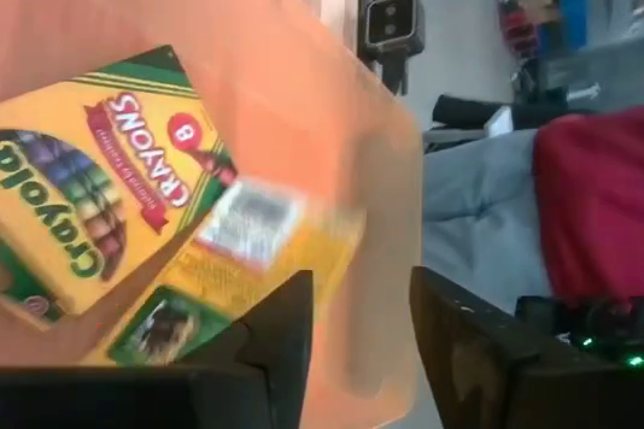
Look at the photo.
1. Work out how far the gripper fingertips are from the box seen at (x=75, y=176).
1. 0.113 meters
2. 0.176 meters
1
